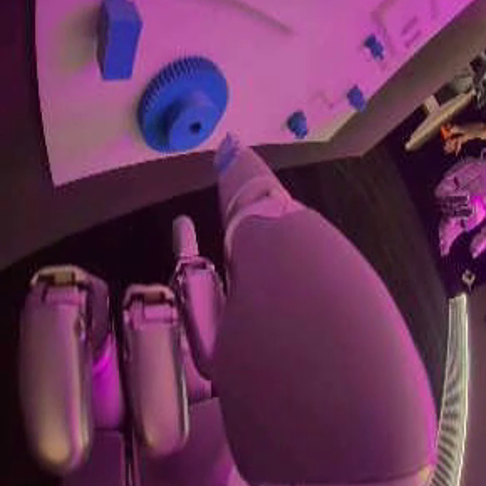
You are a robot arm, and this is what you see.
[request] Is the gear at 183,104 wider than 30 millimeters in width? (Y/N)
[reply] Y
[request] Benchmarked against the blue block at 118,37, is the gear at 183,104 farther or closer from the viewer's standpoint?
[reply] farther
